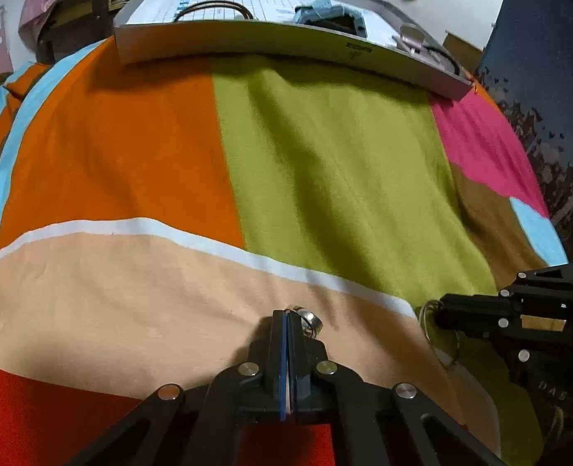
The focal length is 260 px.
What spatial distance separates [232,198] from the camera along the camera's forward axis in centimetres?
13.1

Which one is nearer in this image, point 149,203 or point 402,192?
point 149,203

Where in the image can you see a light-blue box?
(322, 10)

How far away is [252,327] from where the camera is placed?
0.353ft

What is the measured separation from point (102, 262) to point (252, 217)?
0.080 m

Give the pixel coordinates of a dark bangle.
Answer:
(214, 8)

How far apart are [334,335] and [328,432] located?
48 mm

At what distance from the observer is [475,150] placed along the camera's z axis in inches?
9.12

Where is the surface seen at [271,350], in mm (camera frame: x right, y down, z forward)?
(-5, 42, 85)

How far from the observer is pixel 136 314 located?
93mm

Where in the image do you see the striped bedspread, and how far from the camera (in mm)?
[330, 151], 156 mm

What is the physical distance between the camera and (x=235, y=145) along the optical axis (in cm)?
14.1

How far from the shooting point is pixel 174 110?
14.0cm

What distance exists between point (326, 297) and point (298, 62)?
173 mm

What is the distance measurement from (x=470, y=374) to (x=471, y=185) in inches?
7.16

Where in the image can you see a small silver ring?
(310,322)

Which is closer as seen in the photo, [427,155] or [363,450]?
[363,450]

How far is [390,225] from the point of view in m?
0.155

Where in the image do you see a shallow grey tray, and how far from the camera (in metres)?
(247, 41), 0.142 metres

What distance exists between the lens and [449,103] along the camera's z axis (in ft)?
0.736

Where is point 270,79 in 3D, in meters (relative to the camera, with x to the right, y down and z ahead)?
(-0.011, -0.107, 0.155)

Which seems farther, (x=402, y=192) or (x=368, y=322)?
(x=402, y=192)
